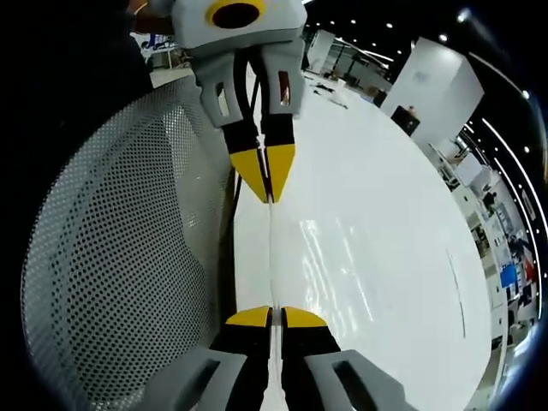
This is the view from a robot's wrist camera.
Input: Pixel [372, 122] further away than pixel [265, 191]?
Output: yes
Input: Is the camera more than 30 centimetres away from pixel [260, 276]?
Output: no
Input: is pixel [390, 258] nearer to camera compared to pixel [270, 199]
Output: no
